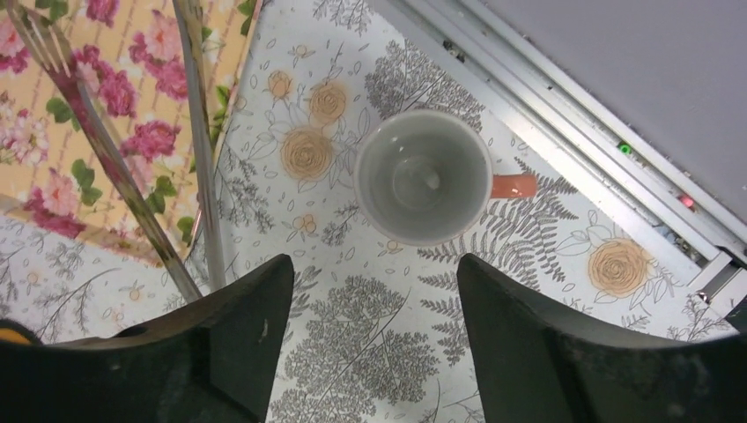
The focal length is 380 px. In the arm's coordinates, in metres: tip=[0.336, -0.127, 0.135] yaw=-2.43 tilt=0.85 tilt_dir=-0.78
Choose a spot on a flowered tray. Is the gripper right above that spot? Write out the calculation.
Flowered tray: pixel (58, 193)
Going straight down, the gripper lands at: (394, 236)
Gap right in the image ≈ -0.265 m
Gap up in the image ≈ 0.034 m
Image right, in the arm's axes = (cos(yaw), sin(yaw)) = (cos(-2.43), sin(-2.43)) = (-0.757, -0.653)
Image up, in the arm's axes = (-sin(yaw), cos(yaw)) = (0.653, -0.757)
Move = gap right × image right + gap up × image up = -0.265 × (-0.757, -0.653) + 0.034 × (0.653, -0.757) = (0.223, 0.147) m
Goal = tip + move = (0.336, -0.127) + (0.223, 0.147) = (0.559, 0.020) m
Distance to move = √(0.223² + 0.147²) = 0.267 m
Lined up (within 0.02 m)? 0.267 ≥ 0.02, so no
